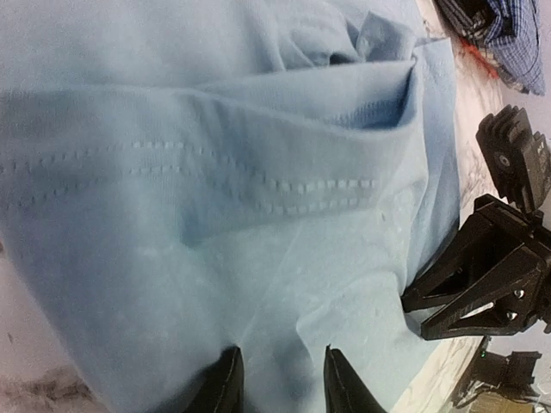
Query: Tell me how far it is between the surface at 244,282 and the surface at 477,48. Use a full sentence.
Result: The actual distance between the surface at 244,282 and the surface at 477,48 is close to 34.7 centimeters.
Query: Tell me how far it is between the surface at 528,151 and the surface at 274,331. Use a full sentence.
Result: The actual distance between the surface at 528,151 and the surface at 274,331 is close to 14.1 centimeters.
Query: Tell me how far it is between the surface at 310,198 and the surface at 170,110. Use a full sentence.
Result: The actual distance between the surface at 310,198 and the surface at 170,110 is close to 6.0 centimeters.
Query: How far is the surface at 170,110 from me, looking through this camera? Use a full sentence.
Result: The estimated depth of the surface at 170,110 from the camera is 8.0 centimeters.
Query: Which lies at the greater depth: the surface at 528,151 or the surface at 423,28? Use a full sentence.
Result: Out of the surface at 528,151 and the surface at 423,28, the one further from the camera is the surface at 423,28.
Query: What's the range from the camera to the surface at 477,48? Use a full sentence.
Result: The surface at 477,48 appears at a camera distance of 24.1 centimeters.
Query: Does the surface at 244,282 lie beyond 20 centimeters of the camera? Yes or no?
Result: No
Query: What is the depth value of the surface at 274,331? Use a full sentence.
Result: As far as I can tell, the surface at 274,331 is 10.8 centimeters from the camera.
